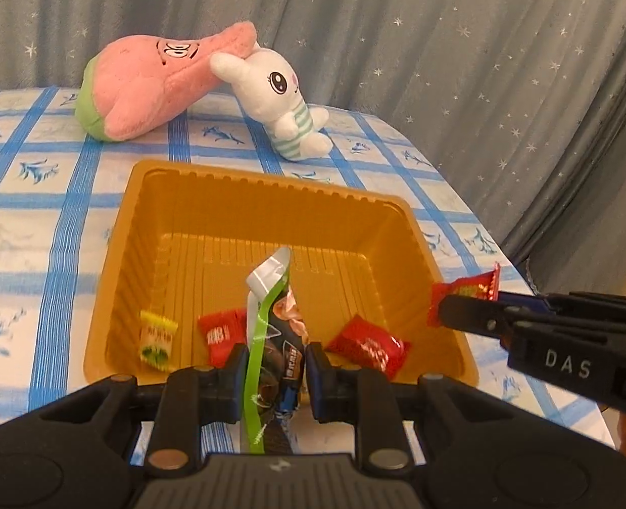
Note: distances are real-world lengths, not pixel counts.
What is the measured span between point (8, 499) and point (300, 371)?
0.115 meters

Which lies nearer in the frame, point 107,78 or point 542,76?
point 107,78

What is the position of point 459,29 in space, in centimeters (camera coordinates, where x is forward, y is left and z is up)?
(69.9, -34.2, 50.7)

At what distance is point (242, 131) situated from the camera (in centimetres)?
54.2

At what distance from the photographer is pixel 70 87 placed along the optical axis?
0.531 meters

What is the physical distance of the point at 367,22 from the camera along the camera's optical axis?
0.676 meters

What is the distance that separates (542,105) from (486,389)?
3.258ft

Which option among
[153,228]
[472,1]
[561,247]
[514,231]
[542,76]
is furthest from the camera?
[514,231]

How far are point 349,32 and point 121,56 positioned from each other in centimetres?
43.0

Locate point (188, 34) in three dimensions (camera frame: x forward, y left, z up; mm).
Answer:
(557, 210, 391)

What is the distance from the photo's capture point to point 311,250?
389 millimetres

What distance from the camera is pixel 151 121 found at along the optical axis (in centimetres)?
38.3

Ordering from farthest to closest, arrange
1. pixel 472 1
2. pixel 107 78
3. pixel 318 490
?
pixel 472 1 > pixel 107 78 > pixel 318 490

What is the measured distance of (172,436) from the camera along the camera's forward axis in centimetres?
6.4

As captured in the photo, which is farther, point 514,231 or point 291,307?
point 514,231

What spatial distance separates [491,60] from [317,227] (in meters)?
0.847

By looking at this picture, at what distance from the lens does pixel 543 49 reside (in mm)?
815

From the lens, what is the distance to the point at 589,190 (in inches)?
42.62

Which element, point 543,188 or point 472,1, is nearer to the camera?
point 472,1

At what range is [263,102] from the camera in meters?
0.420

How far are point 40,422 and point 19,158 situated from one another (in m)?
0.442

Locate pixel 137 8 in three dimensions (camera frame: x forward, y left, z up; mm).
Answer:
(529, 311, 458)

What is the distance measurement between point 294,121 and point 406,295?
26.4cm
